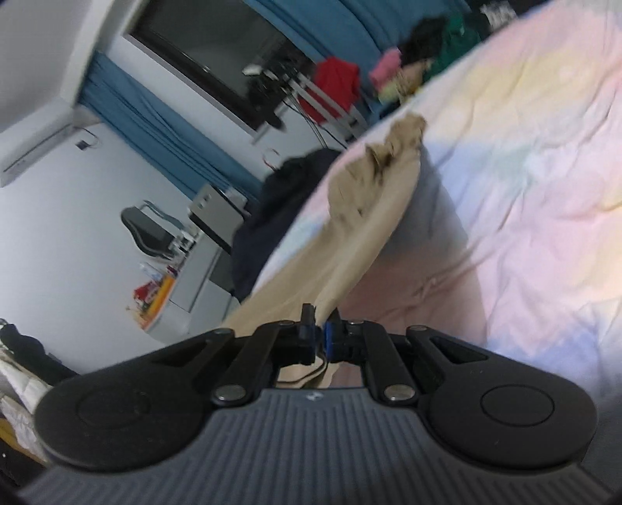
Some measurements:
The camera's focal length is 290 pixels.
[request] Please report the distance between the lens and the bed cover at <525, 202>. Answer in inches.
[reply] 11.7
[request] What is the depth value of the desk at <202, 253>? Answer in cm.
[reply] 156.4
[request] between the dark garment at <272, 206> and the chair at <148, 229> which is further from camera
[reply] chair
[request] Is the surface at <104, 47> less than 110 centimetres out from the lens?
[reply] no
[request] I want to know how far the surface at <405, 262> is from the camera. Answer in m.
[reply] 0.413
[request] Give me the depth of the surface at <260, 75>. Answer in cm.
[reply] 112.1
